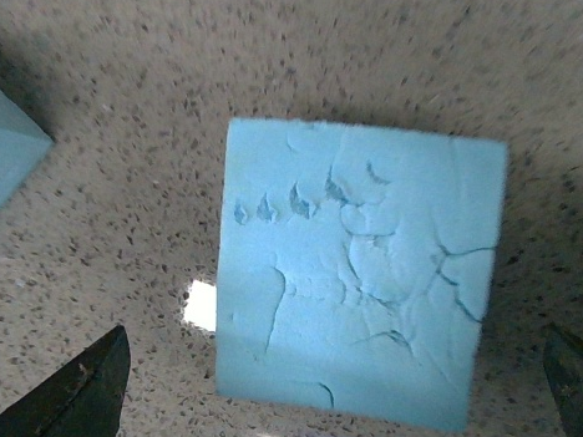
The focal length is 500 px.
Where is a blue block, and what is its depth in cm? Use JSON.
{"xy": [361, 229], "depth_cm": 10.1}
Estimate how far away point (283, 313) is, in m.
0.104
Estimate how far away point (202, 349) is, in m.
0.170
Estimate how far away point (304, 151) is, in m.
0.103
